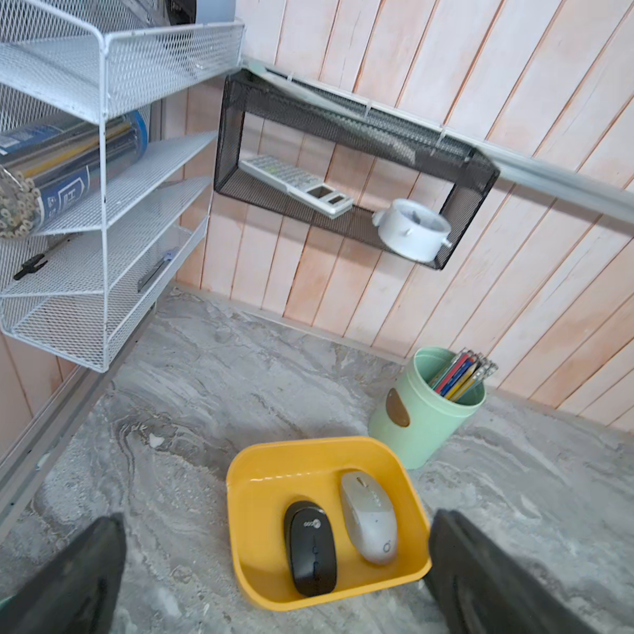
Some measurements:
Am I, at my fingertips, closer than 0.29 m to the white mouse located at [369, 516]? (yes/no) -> no
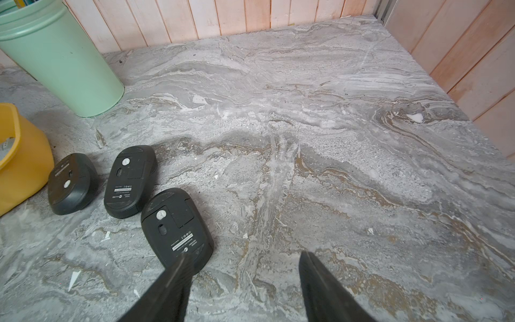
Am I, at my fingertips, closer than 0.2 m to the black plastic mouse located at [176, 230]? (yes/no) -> yes
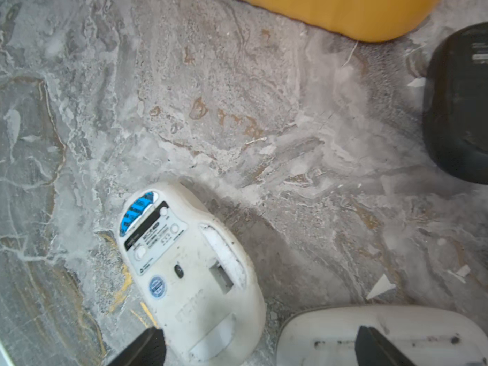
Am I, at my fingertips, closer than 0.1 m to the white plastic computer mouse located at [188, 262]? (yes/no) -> yes
